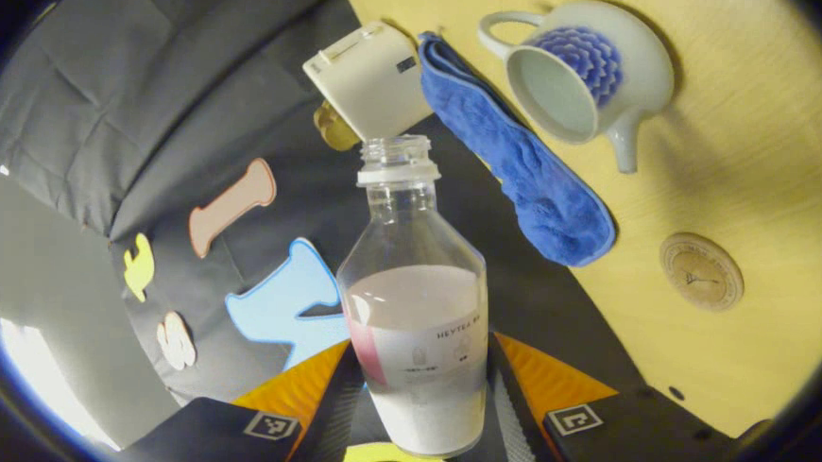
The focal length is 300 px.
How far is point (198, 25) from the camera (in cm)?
41.5
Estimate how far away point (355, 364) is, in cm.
12.0
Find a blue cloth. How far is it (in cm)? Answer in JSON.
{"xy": [565, 220], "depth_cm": 33.4}
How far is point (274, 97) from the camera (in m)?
0.531
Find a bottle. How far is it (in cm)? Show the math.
Pixel: (414, 270)
Edges: (342, 300), (486, 293)
Apparent span = √((486 − 342)² + (300 − 293)²) = 144 px
Actual span ≈ 5.3 cm
Distance = focal length × actual span / apparent span = 300 × 5.3 / 144 = 11.0 cm
